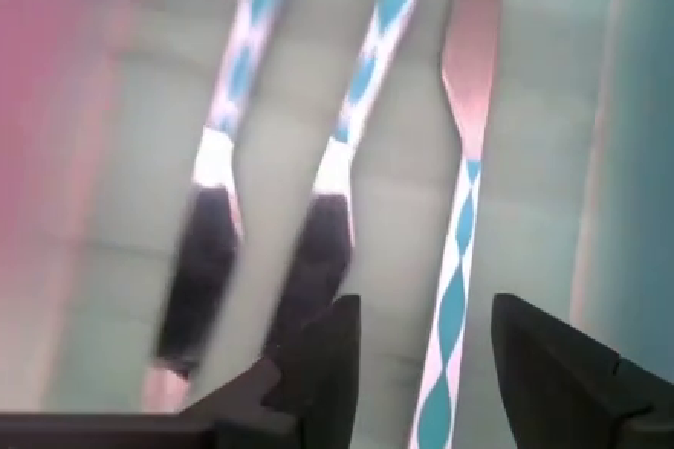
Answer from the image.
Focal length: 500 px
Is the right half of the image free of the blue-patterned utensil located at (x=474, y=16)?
no
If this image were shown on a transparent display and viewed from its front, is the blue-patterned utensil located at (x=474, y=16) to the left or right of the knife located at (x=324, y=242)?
right
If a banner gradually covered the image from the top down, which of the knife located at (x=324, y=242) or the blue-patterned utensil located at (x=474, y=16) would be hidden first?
the blue-patterned utensil
